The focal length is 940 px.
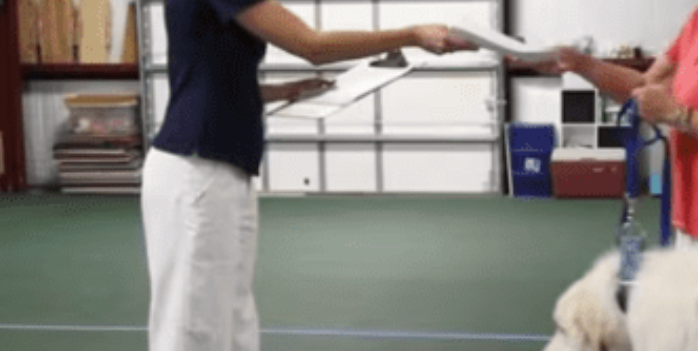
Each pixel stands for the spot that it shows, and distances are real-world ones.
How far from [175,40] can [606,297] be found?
1.43 m

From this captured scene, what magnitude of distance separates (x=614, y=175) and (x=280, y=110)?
744 centimetres

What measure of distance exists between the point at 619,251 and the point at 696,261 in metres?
0.22

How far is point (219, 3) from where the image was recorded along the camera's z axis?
268 cm

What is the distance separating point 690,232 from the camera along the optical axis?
2591mm

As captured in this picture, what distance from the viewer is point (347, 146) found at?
11230 millimetres

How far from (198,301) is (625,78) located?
143cm

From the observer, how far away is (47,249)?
8.29m

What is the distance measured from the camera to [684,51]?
2.71 metres

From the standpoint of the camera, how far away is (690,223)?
2580 millimetres

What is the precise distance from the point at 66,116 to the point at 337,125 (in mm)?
3429

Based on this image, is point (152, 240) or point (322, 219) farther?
point (322, 219)

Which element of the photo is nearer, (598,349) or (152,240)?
(598,349)

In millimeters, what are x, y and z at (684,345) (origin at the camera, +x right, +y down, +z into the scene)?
(748, 383, 2035)

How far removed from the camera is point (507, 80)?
10.7m

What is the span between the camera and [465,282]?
653 cm

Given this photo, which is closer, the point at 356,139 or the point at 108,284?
the point at 108,284

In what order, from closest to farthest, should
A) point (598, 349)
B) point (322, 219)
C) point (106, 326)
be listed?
point (598, 349), point (106, 326), point (322, 219)

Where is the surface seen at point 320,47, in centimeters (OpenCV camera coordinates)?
(-8, -38, 279)

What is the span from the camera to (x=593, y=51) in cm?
1052

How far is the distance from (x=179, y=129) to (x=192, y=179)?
0.49ft

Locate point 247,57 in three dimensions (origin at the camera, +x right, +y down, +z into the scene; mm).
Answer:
(-295, -349, 2817)

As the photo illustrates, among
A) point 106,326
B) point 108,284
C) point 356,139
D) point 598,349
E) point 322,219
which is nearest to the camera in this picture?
point 598,349
